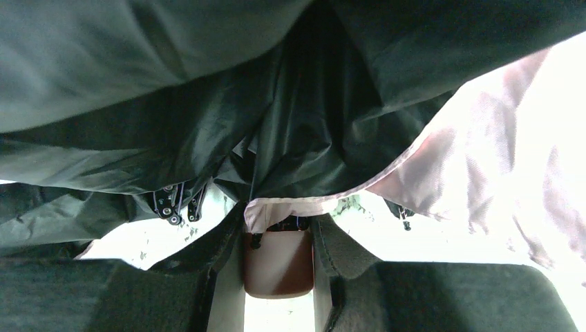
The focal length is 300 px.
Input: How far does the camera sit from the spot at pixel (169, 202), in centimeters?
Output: 15.2 centimeters
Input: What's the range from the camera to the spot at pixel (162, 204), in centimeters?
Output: 15.2 centimeters
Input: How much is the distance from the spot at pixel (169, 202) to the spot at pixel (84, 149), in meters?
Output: 0.057 meters
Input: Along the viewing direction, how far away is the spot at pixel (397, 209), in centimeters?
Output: 17.2 centimeters
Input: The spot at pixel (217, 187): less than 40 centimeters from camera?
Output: yes
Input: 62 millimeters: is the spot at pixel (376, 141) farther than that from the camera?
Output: yes
